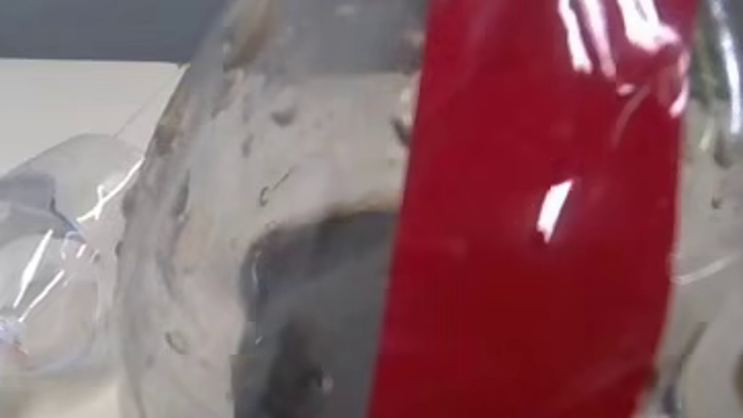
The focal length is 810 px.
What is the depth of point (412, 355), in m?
0.064
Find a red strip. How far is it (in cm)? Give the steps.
Position in the image: (539, 218)
Edges: (413, 151), (676, 190)
Apparent size = sqrt((676 - 413)**2 + (190 - 151)**2) = 266 px
Physical size ~ 2.0 cm
Distance = focal length * physical size / apparent size = 810 * 2.0 / 266 = 6.1 cm
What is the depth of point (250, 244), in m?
0.082
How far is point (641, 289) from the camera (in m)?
0.063
